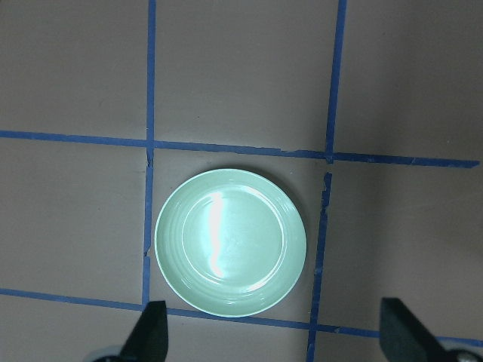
Prompt: From this photo, how wide is the green plate?
Response: 20.6 cm

Prompt: What is the distance between the camera and the green plate?
Response: 48.8 cm

